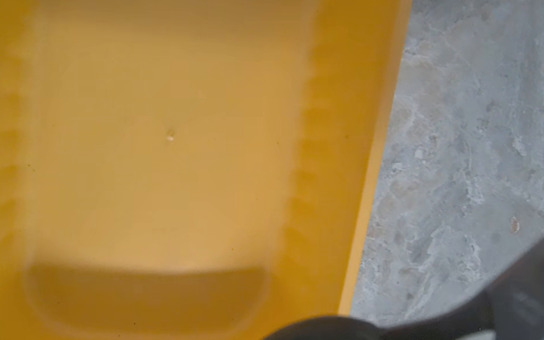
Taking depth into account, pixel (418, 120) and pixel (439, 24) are 50 mm apart.
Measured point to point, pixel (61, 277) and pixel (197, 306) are 74 mm apart.
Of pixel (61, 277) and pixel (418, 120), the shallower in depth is pixel (61, 277).
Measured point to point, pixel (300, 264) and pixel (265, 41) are 110 mm apart.
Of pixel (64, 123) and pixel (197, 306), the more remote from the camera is pixel (197, 306).
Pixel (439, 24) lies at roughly 232 mm from the camera.
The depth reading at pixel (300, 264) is 208 mm.
